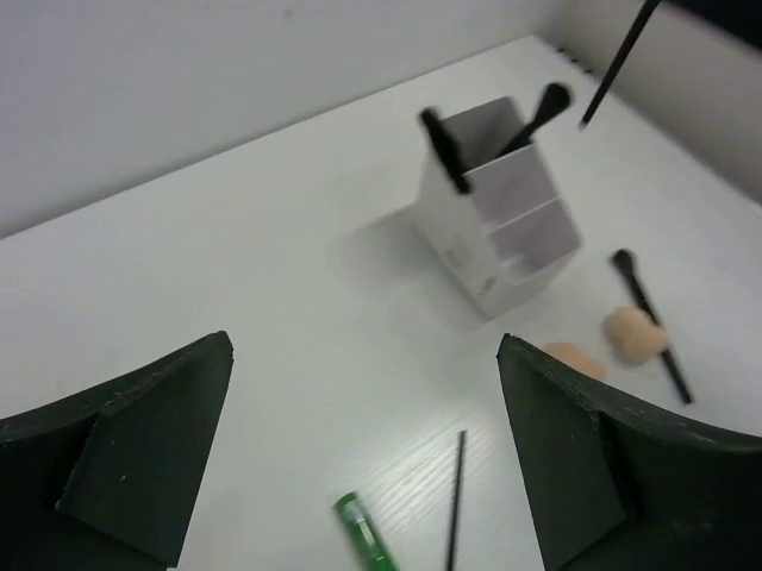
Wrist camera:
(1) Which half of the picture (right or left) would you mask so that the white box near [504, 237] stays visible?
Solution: left
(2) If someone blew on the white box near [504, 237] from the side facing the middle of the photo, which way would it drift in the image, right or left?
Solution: right
